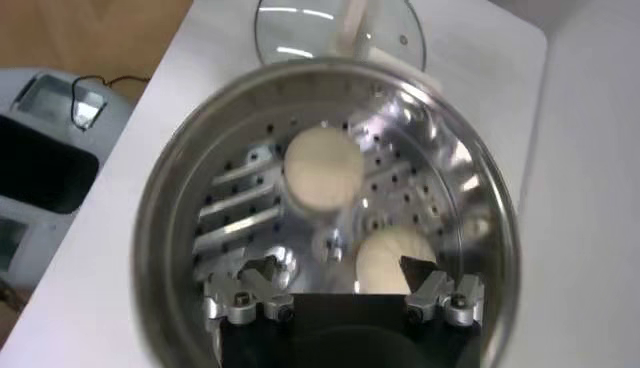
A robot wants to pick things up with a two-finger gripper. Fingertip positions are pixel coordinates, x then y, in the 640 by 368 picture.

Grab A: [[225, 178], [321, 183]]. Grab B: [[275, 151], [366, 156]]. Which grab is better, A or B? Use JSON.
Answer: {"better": "B", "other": "finger_hits_object"}

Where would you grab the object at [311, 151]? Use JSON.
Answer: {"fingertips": [[284, 140], [358, 200]]}

